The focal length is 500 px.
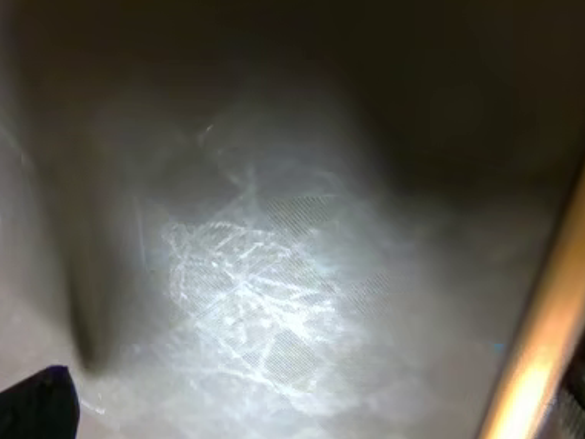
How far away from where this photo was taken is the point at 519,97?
0.246 feet

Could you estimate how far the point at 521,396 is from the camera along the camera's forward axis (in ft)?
0.338

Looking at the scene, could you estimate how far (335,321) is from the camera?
97 millimetres

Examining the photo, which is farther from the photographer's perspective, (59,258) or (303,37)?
(59,258)

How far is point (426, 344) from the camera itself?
0.098 meters

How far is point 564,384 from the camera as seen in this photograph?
3.65 inches

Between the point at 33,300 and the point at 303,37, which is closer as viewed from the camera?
the point at 303,37

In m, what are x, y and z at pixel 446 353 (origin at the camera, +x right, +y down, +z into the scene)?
(0.031, 0.027, 0.099)

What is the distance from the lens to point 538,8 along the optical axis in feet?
0.227

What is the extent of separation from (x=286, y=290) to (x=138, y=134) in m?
0.038

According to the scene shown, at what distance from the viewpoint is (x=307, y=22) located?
0.072m

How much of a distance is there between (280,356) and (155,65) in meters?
0.060

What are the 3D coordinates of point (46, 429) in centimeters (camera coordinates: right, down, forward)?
(-4.3, 3.7, 8.8)

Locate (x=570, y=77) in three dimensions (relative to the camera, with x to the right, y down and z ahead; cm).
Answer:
(4.2, -2.1, 7.3)

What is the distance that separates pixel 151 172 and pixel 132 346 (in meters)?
0.039

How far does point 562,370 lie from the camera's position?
9.9cm

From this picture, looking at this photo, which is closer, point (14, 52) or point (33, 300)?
point (14, 52)

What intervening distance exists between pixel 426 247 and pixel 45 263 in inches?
2.76

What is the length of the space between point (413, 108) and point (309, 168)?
1.9 centimetres

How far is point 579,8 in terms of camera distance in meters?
0.069
